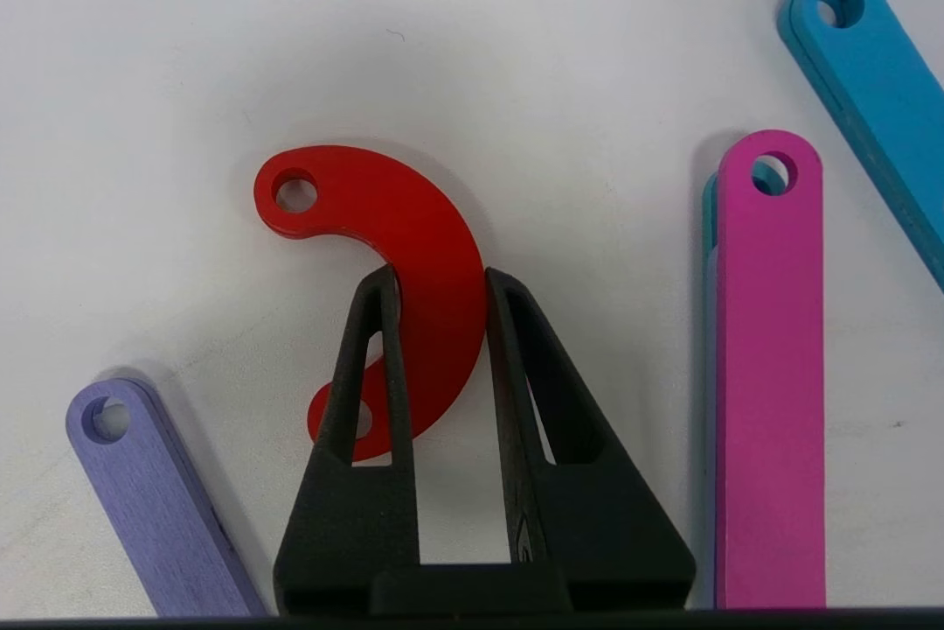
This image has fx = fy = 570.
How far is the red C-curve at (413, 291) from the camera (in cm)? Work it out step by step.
Real size ≈ 5.9 cm
Opposite edges: (312, 146), (470, 373)
Apparent size = √((470 − 312)² + (373 − 146)²) = 277 px
Distance = focal length × real size ÷ apparent size = 570 × 5.9 ÷ 277 = 12.1 cm
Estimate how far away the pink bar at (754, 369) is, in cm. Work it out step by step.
Real size ≈ 2.1 cm
Opposite edges: (717, 369), (822, 369)
Apparent size = 822 − 717 = 105 px
Distance = focal length × real size ÷ apparent size = 570 × 2.1 ÷ 105 = 11.4 cm
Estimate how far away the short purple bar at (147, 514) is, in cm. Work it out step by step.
Real size ≈ 2.0 cm
Opposite edges: (116, 531), (204, 486)
Apparent size = √((204 − 116)² + (531 − 486)²) = 99 px
Distance = focal length × real size ÷ apparent size = 570 × 2.0 ÷ 99 = 11.5 cm
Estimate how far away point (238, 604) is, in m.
0.118
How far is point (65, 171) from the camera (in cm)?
13.1
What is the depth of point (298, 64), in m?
0.131
